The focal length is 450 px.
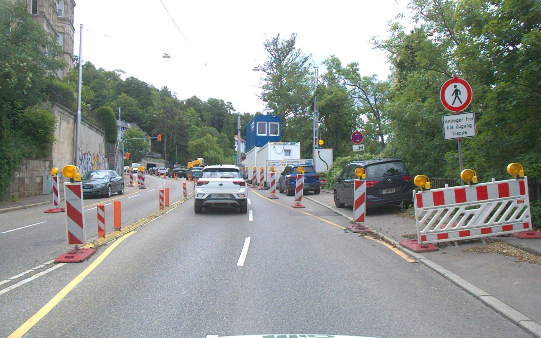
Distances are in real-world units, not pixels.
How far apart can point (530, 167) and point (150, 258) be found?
747cm

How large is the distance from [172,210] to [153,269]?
30.1 ft

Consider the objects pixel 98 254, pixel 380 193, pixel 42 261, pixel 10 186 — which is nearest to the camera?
pixel 42 261

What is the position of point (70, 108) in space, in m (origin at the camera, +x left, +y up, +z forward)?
(14.05, 3.81, 31.27)

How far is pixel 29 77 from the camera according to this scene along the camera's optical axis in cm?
1876

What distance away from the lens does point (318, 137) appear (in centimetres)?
3651

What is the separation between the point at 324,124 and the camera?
140 ft

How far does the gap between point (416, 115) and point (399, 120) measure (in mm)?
606

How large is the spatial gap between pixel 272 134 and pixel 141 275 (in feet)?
117

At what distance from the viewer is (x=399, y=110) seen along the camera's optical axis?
15.6 m

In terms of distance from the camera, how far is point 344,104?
124 feet

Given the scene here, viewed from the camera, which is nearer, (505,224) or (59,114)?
(505,224)

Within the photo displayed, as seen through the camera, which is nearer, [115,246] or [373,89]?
[115,246]

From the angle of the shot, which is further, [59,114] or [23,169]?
[59,114]

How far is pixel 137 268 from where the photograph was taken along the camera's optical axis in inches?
278

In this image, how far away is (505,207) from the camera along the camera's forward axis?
390 inches

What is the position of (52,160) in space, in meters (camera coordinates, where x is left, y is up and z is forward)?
(12.24, 0.33, 25.04)

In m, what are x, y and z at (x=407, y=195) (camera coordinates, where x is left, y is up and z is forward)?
(-4.02, -0.85, 13.85)

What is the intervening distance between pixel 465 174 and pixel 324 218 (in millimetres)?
4257

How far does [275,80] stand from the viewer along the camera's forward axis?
51.8 meters

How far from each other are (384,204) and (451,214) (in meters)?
2.14

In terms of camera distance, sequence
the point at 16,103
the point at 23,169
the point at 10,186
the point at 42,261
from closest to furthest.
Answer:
1. the point at 42,261
2. the point at 10,186
3. the point at 23,169
4. the point at 16,103

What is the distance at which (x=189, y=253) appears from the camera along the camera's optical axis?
8182 millimetres
